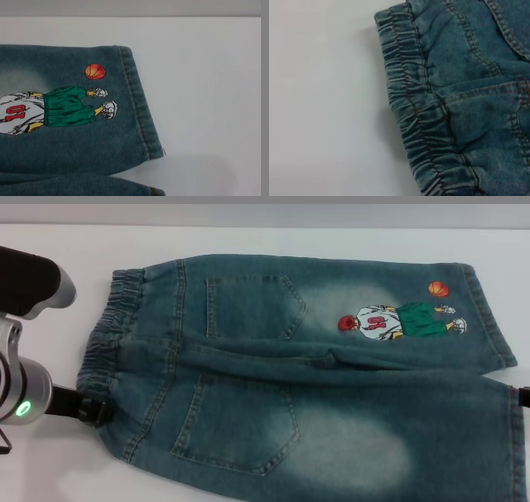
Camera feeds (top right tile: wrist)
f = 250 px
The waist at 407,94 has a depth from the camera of 258 millimeters.
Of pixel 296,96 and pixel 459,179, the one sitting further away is pixel 296,96.
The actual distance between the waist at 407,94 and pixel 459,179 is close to 96 millimeters.
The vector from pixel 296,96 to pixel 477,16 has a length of 223 millimeters.
